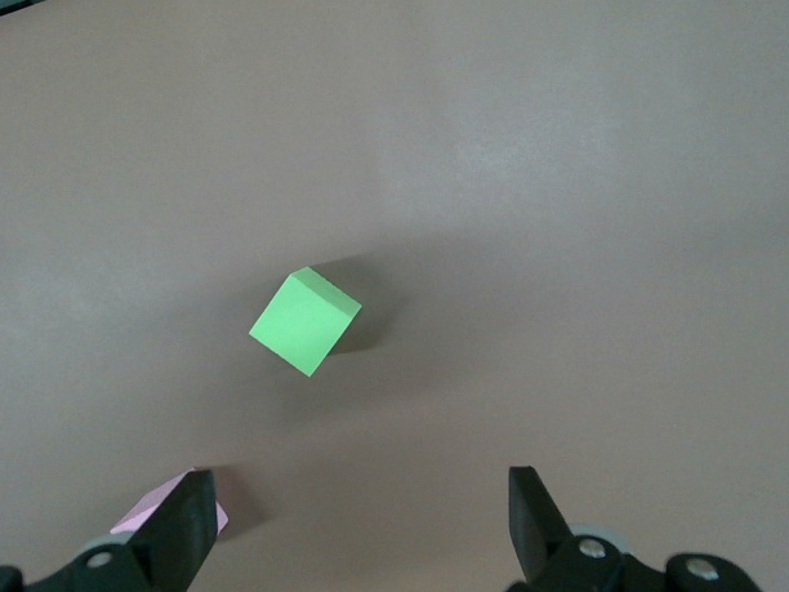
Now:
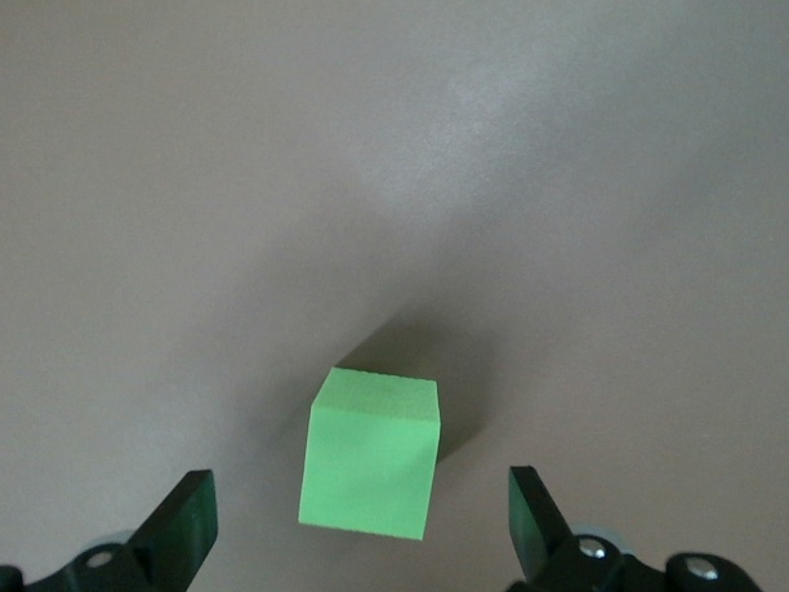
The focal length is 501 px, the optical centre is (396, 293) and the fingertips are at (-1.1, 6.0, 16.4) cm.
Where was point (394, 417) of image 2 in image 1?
[330, 303]
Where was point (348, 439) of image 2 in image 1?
[300, 301]
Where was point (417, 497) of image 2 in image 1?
[319, 350]
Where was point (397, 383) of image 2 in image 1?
[339, 292]
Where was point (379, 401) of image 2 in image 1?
[326, 293]
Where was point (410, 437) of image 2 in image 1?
[333, 316]
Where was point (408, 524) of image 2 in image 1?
[307, 362]
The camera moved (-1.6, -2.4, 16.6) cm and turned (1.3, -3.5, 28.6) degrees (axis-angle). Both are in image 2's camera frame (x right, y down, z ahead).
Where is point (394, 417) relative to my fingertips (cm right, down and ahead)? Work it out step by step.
Same point in image 1: (330, 303)
Lens distortion: small
Corrected for the turn = (330, 303) rotated by (-1.3, 3.5, -28.6) degrees = (375, 337)
Parallax in y = 337 − 417 = -80 px
Pixels from centre = 337 − 293 = 44 px
Depth = (focal length × move down − pixels from centre × move ahead) ÷ parallax = (501 × (-2.4) − 44 × 16.6) ÷ (-80) = (-1202.4 − 730.4) ÷ (-80) = -1932.8 ÷ (-80) = 24.2 cm
Right of the camera = (x − centre x) × depth ÷ focal length = (394 − 396) × 24.2 ÷ 501 = -0.1 cm
Down from the camera = (y − centre y) × depth ÷ focal length = (417 − 293) × 24.2 ÷ 501 = 6.0 cm
Offset = (right, down, depth) − fingertips = (-0.1, 6.0, 24.2) − (-1.1, 6.0, 16.4) = (1.0, 0.0, 7.8) cm
Between the fingers? no
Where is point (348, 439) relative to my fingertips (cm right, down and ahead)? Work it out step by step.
Same point in image 1: (300, 301)
Lens distortion: small
Corrected for the turn = (300, 301) rotated by (-1.3, 3.5, -28.6) degrees = (348, 349)
Parallax in y = 349 − 439 = -90 px
Pixels from centre = 349 − 293 = 56 px
Depth = (focal length × move down − pixels from centre × move ahead) ÷ parallax = (501 × (-2.4) − 56 × 16.6) ÷ (-90) = (-1202.4 − 929.6) ÷ (-90) = -2132 ÷ (-90) = 23.7 cm
Right of the camera = (x − centre x) × depth ÷ focal length = (348 − 396) × 23.7 ÷ 501 = -2.3 cm
Down from the camera = (y − centre y) × depth ÷ focal length = (439 − 293) × 23.7 ÷ 501 = 6.9 cm
Offset = (right, down, depth) − fingertips = (-2.3, 6.9, 23.7) − (-1.1, 6.0, 16.4) = (-1.2, 0.9, 7.3) cm
Between the fingers? no
